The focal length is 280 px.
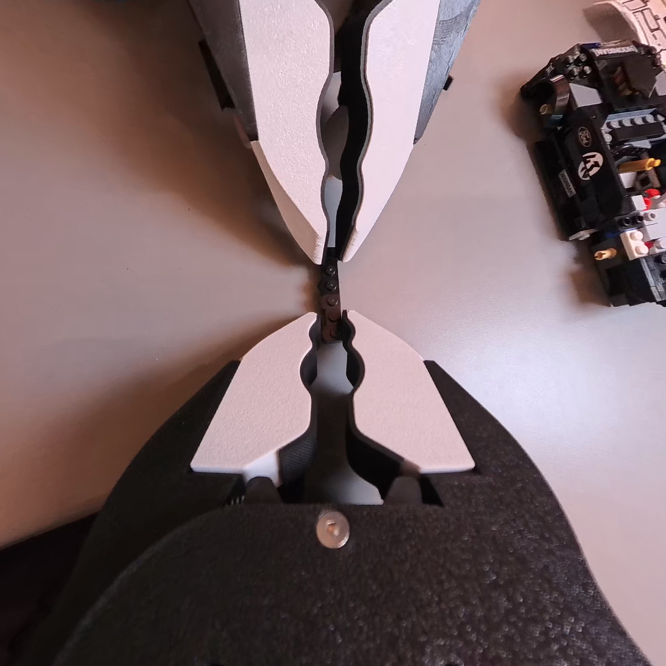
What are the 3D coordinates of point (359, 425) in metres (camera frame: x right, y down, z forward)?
(0.007, 0.024, 0.073)

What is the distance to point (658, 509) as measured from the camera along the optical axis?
15.1cm

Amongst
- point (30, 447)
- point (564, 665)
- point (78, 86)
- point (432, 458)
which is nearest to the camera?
point (564, 665)

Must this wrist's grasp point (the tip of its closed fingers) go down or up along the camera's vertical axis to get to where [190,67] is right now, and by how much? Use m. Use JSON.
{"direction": "up", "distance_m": 0.147}

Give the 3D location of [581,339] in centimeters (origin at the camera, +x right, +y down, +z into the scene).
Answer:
(14.4, 0.4, 16.2)

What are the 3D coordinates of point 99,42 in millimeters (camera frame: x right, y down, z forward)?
(-133, -165, 159)

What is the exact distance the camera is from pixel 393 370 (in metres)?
0.091

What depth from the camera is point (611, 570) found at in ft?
0.471

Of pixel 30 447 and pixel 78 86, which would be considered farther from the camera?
pixel 78 86

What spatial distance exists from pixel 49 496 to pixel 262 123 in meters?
0.178

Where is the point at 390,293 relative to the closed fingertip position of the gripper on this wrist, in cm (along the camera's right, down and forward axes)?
(3.2, -1.3, 1.1)

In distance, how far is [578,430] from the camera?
154mm

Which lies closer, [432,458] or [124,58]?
[432,458]

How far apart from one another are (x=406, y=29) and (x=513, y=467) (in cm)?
13.5

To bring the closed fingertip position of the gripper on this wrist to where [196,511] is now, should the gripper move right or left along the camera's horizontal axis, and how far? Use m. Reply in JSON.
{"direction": "left", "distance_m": 0.027}

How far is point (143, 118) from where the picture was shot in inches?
6.11

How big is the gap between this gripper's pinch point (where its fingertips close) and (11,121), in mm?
198

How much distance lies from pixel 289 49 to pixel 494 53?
0.615 ft

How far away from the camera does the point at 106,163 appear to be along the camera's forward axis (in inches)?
5.87

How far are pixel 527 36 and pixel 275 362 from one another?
0.281 metres

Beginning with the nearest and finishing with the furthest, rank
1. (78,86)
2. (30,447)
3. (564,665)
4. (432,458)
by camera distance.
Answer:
1. (564,665)
2. (432,458)
3. (30,447)
4. (78,86)

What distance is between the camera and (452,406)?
7.9 cm

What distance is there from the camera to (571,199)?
167 mm

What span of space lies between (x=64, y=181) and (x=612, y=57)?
1.006ft

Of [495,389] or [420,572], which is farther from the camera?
[495,389]

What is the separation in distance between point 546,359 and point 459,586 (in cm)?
15.5

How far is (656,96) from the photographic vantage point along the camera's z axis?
0.157m
